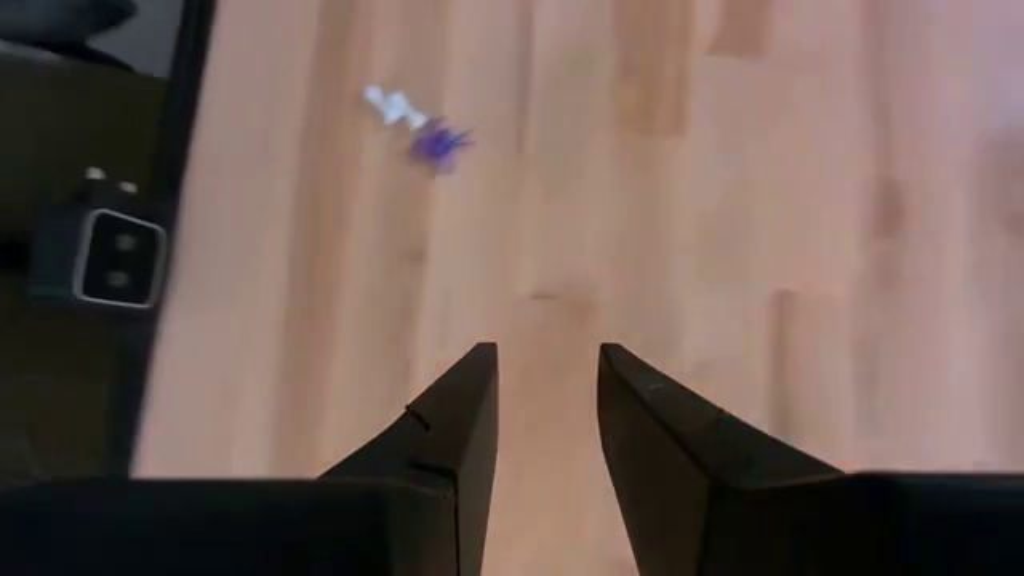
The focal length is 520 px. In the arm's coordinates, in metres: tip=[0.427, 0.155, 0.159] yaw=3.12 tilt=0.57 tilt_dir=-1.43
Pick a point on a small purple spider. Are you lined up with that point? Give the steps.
Small purple spider: at (439, 143)
Spot straight below the gripper: (561, 386)
Error right in the image ≈ -0.063 m
Error up in the image ≈ 0.128 m
Image right, in the arm's axes = (cos(yaw), sin(yaw)) = (cos(3.12), sin(3.12)) = (-1.000, 0.022)
Image up, in the arm's axes = (-sin(yaw), cos(yaw)) = (-0.022, -1.000)
Move = error right × image right + error up × image up = -0.063 × (-1.000, 0.022) + 0.128 × (-0.022, -1.000) = (0.060, -0.129) m
Target = tip + move = (0.427, 0.155) + (0.060, -0.129) = (0.487, 0.026) m
Length of the move = √(0.060² + (-0.129)²) = 0.142 m
Lined up (within 0.02 m)? 0.142 ≥ 0.02, so no
